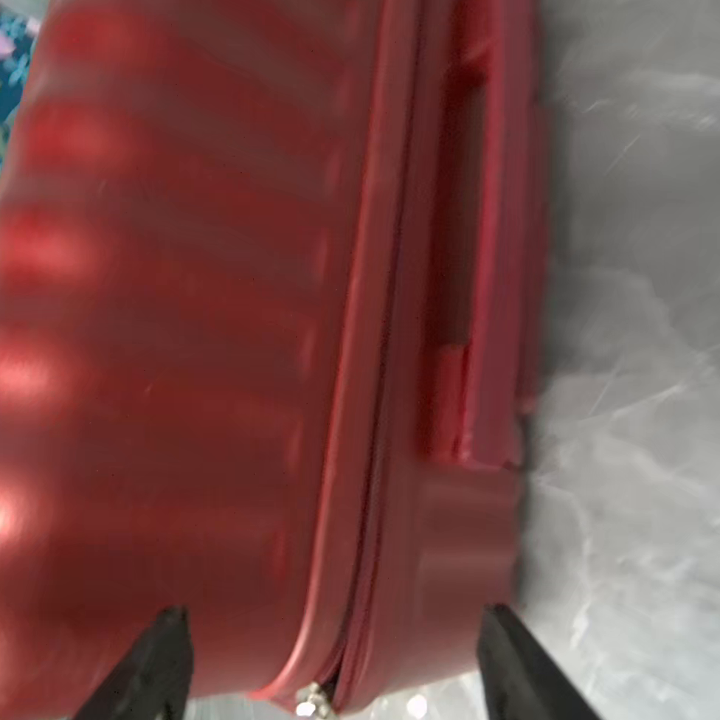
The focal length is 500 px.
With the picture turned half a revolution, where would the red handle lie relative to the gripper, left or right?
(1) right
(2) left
2
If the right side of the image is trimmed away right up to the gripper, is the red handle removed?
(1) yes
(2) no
1
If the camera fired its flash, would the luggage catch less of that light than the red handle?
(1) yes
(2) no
2
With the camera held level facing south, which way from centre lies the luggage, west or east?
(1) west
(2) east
2
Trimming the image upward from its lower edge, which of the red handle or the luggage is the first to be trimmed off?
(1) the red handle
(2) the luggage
2
